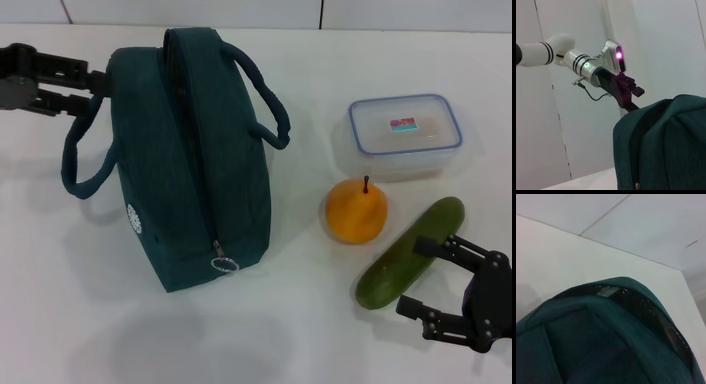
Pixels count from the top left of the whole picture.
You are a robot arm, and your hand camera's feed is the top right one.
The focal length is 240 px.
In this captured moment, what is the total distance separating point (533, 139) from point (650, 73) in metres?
0.836

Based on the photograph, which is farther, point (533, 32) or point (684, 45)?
point (533, 32)

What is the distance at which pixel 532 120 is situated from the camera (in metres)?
1.443

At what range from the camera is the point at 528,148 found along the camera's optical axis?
4.709 ft

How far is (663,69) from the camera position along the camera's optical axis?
3.000 ft

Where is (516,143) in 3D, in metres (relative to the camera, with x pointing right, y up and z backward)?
(-0.540, -0.280, -1.420)

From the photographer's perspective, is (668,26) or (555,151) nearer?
(668,26)

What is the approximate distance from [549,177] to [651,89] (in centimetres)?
85.9

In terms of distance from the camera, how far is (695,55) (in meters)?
0.740

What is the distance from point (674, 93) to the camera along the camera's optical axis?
34.39 inches

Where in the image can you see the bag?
(686, 147)

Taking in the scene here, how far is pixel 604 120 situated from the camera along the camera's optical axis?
4.774ft

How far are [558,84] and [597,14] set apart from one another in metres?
0.483

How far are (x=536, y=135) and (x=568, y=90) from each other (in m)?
0.321

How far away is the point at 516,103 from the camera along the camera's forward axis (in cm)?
142.8

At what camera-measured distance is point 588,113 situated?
4.774ft

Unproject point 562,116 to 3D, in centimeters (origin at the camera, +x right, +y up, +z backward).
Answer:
(-28.7, -13.2, -145.8)

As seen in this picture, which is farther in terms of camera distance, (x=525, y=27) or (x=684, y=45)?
(x=525, y=27)
